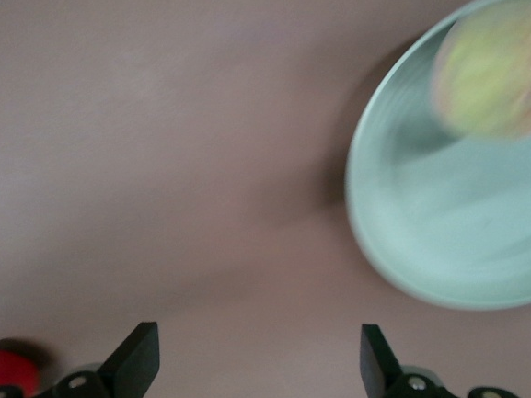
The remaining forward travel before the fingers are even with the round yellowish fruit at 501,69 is 2.3 centimeters.
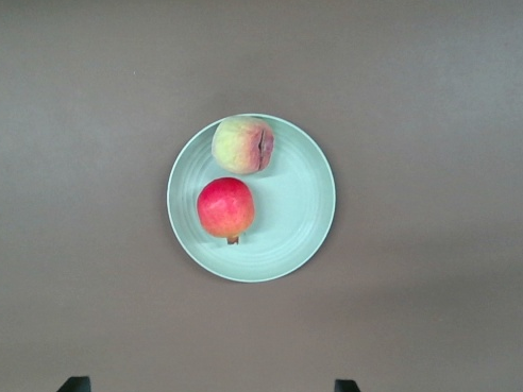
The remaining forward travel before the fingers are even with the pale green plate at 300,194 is 41.6 centimeters.
